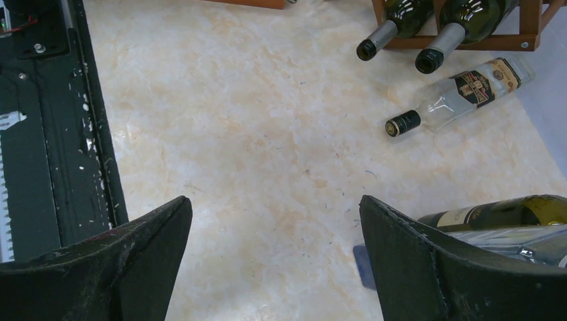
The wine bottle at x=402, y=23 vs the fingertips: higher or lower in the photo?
higher
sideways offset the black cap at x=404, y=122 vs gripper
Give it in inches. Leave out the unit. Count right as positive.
7.5
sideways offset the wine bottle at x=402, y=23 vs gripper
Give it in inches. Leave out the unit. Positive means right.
7.4
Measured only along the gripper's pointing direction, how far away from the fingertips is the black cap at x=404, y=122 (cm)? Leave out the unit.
25.0
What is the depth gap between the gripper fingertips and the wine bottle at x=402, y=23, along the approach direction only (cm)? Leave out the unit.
36.7
